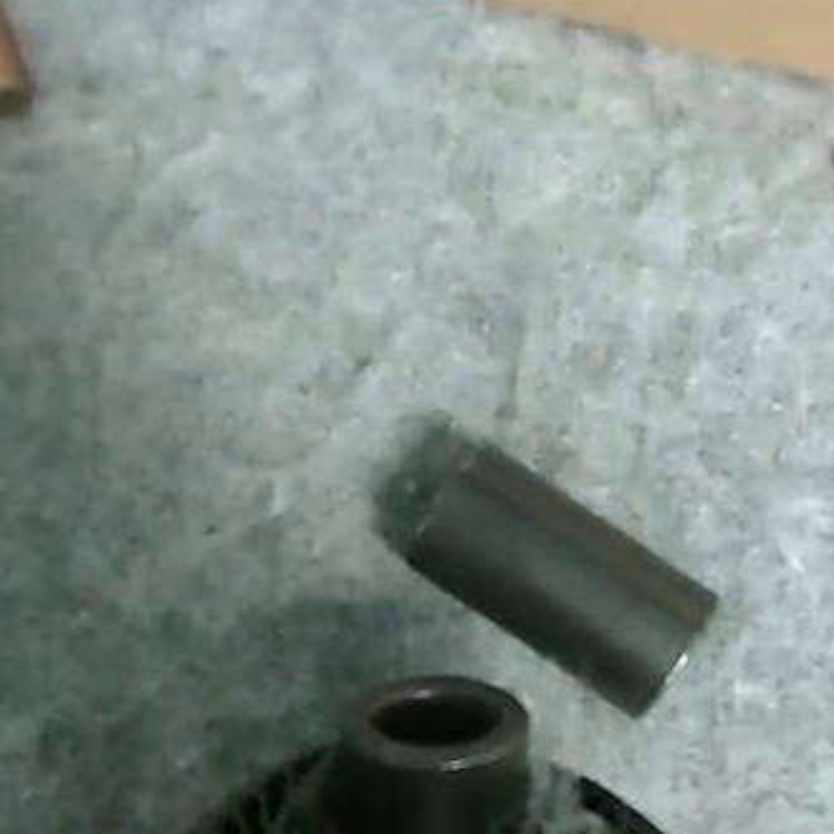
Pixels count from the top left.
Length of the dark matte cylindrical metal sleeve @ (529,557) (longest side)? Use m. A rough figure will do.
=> about 0.03 m
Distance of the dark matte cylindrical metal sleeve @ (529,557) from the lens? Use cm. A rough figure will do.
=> about 13 cm
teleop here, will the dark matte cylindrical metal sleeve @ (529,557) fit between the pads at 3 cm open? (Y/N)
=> Y
